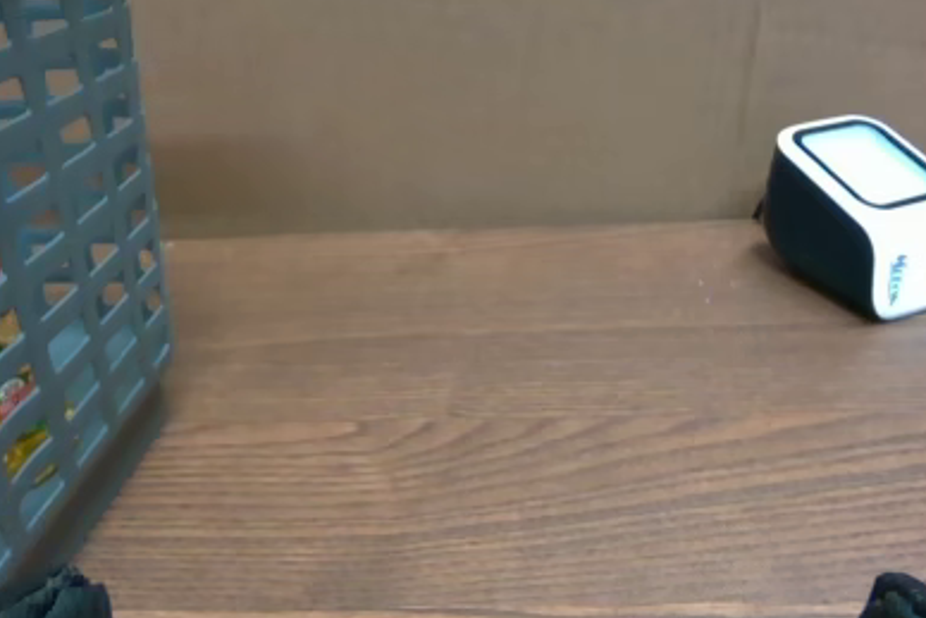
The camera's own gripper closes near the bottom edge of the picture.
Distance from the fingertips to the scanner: 44cm.
